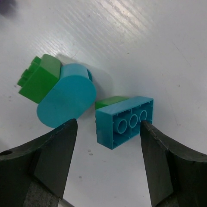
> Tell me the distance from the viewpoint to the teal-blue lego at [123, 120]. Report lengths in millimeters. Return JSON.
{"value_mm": 148}
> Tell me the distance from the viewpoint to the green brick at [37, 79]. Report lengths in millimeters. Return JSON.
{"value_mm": 140}
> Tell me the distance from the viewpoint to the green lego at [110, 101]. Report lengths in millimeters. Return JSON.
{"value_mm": 168}
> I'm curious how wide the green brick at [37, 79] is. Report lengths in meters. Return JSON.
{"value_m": 0.025}
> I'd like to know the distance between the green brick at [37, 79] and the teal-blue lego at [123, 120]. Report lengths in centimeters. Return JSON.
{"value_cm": 8.0}
